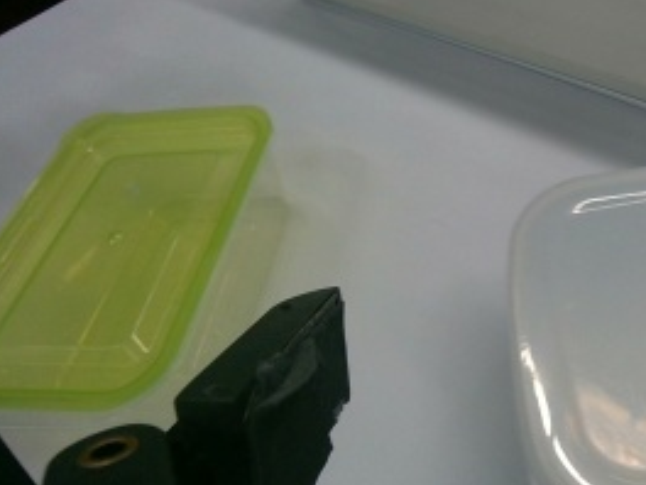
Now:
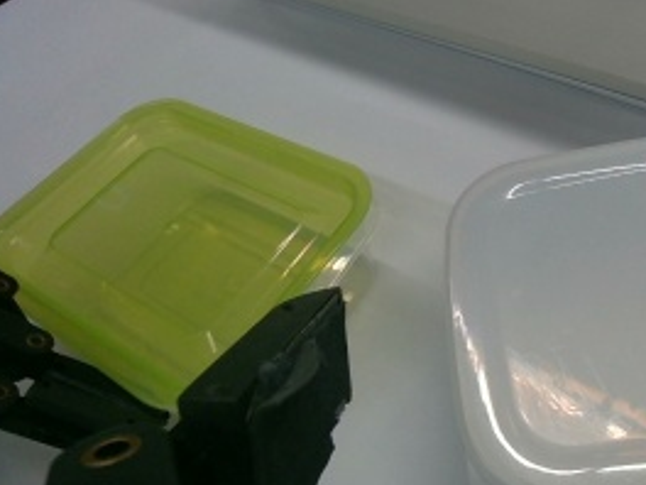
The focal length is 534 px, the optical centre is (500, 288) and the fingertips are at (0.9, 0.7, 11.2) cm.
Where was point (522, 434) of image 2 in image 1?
[591, 456]
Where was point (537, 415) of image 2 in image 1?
[605, 437]
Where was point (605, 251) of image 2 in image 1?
out of view
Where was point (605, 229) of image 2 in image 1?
out of view
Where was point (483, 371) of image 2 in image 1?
[548, 388]
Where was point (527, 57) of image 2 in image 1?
[578, 71]
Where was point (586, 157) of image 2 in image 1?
out of view
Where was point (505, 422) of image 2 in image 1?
[572, 443]
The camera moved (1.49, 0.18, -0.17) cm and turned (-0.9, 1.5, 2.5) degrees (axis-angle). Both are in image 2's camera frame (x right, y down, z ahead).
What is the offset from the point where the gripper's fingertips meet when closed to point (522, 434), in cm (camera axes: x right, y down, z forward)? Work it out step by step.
Same point in image 1: (591, 456)
Lens distortion: small
Without the rotation = (591, 456) rotated by (0.9, -1.5, -2.5) degrees = (583, 442)
Parallax in x = 583 - 522 = 61 px
Pixels from centre = 583 - 500 = 83 px
Depth = (focal length * move right - pixels from centre * move ahead) / parallax = (534 * 1.49 - 83 * (-0.17)) / 61 = (795.66 - (-14.11)) / 61 = 809.77 / 61 = 13.3 cm
Right of the camera = (x - centre x) * depth / focal length = (522 - 500) * 13.3 / 534 = 0.5 cm
Down from the camera = (y - centre y) * depth / focal length = (434 - 288) * 13.3 / 534 = 3.6 cm
From the fingertips = (right, down, depth) - fingertips = (0.5, 3.6, 13.3) - (0.9, 0.7, 11.2) = (-0.4, 2.9, 2.1) cm
Between the fingers? no
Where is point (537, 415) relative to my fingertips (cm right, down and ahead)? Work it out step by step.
Same point in image 1: (605, 437)
Lens distortion: small
Without the rotation = (605, 437) rotated by (0.9, -1.5, -2.5) degrees = (596, 423)
Parallax in x = 596 - 537 = 59 px
Pixels from centre = 596 - 500 = 96 px
Depth = (focal length * move right - pixels from centre * move ahead) / parallax = (534 * 1.49 - 96 * (-0.17)) / 59 = (795.66 - (-16.32)) / 59 = 811.98 / 59 = 13.8 cm
Right of the camera = (x - centre x) * depth / focal length = (537 - 500) * 13.8 / 534 = 1.0 cm
Down from the camera = (y - centre y) * depth / focal length = (415 - 288) * 13.8 / 534 = 3.3 cm
From the fingertips = (right, down, depth) - fingertips = (1.0, 3.3, 13.8) - (0.9, 0.7, 11.2) = (0.1, 2.6, 2.6) cm
Between the fingers? no
